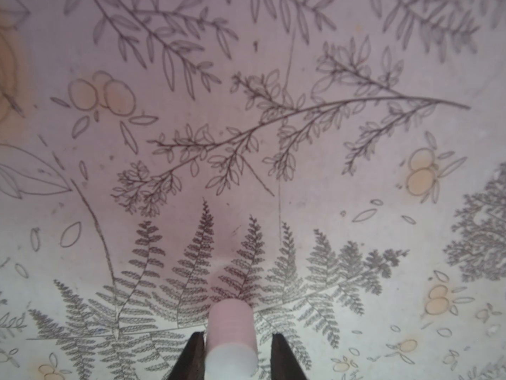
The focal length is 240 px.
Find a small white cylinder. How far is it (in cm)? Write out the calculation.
Location: (232, 341)
Edges: (206, 340), (256, 340)
Apparent span = 256 - 206 = 50 px
Real span ~ 1.8 cm
Distance = focal length * real span / apparent span = 240 * 1.8 / 50 = 8.6 cm
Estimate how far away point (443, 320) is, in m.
0.11
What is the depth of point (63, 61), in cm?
6.5
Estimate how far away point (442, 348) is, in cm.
11.6
